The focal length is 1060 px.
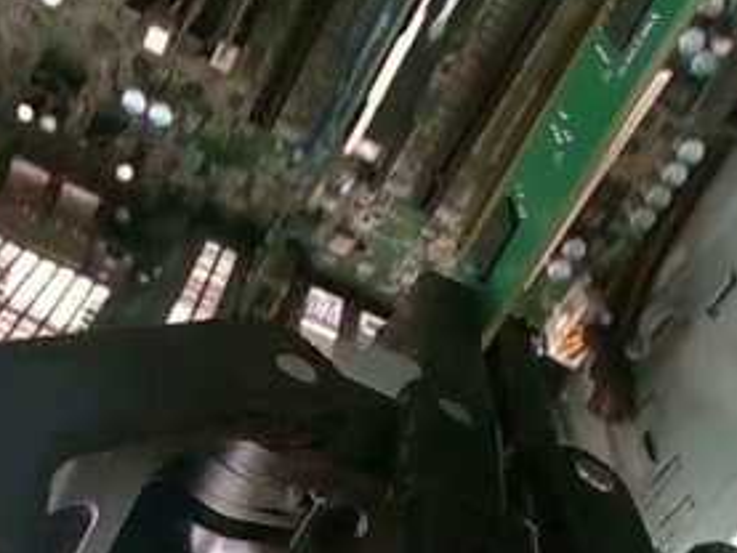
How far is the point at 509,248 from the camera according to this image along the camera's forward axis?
6.54 inches

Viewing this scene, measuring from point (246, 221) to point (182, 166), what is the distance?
0.03 metres

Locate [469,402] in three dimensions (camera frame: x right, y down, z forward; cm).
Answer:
(1.2, 1.5, 12.6)

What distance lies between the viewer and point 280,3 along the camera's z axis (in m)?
0.35

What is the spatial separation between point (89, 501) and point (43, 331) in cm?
23.4

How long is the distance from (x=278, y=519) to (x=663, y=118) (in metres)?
0.27

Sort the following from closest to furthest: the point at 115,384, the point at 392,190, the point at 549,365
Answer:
the point at 115,384
the point at 392,190
the point at 549,365

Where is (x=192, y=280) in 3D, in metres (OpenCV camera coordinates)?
(-0.056, 0.002, 0.343)

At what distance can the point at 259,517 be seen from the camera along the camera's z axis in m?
0.11

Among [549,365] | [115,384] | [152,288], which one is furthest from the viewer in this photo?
[549,365]

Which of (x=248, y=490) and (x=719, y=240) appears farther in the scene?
(x=719, y=240)

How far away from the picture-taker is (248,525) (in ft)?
0.37

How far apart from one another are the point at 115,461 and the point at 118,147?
0.949ft

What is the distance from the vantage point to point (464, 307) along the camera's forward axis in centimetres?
15.7

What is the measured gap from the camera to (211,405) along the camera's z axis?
0.10 meters

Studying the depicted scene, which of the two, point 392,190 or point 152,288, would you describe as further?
point 392,190

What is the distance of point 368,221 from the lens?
37.7 cm

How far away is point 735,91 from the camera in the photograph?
32.7cm

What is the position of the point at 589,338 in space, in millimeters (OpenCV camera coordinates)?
(73, 21, 346)

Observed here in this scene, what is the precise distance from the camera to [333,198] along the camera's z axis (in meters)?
0.38

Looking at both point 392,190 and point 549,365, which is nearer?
point 392,190

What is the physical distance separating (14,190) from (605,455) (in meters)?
0.21

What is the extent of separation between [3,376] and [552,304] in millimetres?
308
